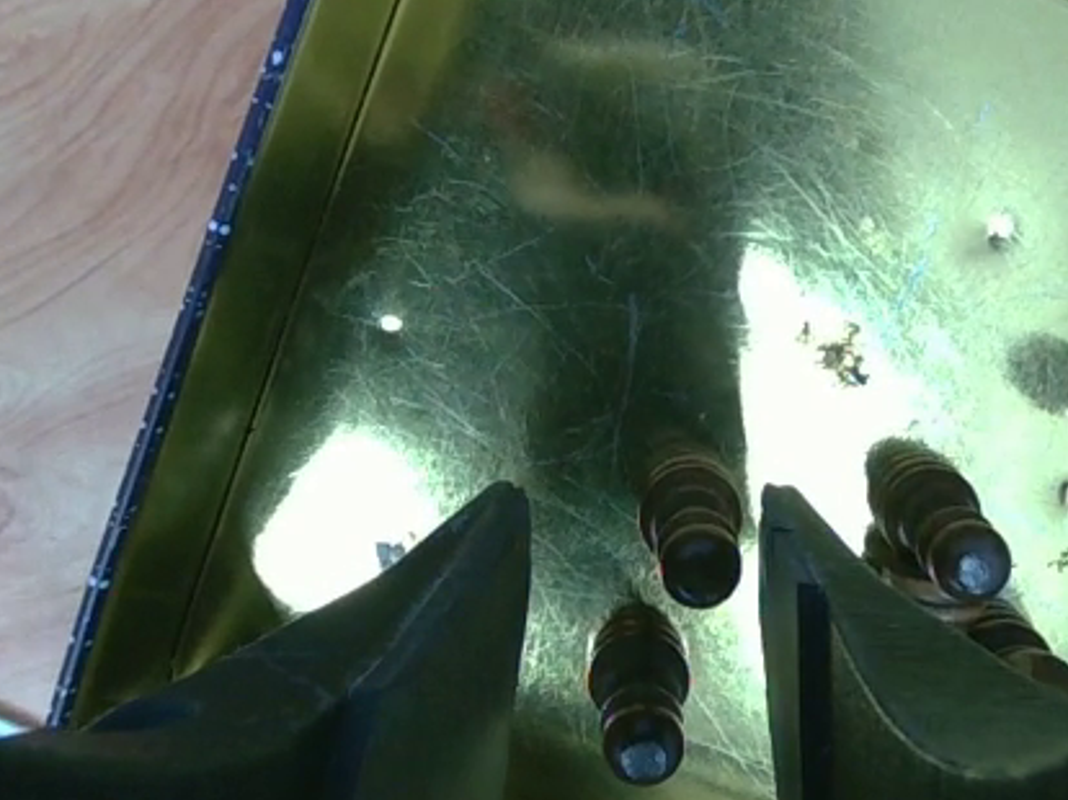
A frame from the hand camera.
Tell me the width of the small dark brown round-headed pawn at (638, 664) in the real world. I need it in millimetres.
15 mm.
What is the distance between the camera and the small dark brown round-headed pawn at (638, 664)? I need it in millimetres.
164 mm.
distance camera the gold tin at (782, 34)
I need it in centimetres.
16.0 cm.
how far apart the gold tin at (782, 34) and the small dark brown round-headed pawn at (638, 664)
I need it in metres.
0.094 m.
